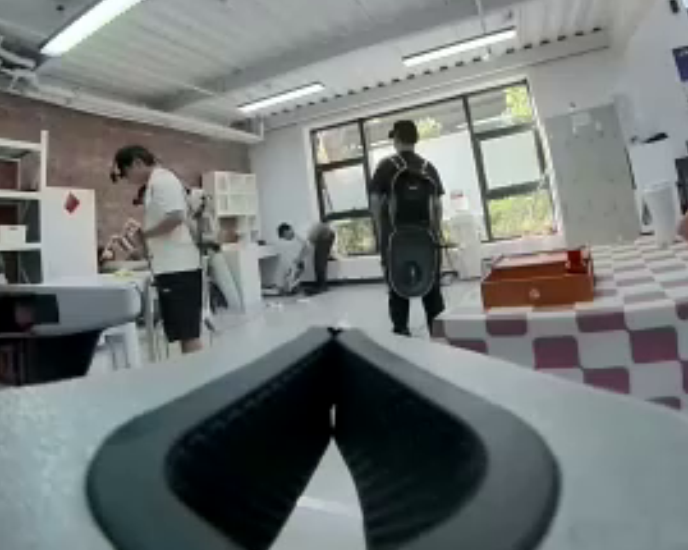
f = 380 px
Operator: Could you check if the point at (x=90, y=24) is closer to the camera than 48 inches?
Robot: No.
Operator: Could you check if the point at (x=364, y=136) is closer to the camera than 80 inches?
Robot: No.
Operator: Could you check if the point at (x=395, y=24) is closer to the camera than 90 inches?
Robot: No.
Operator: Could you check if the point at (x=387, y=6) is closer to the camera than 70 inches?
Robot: No.
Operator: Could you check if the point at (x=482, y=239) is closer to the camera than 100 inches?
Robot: No.
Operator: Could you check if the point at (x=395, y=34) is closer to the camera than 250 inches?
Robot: Yes.
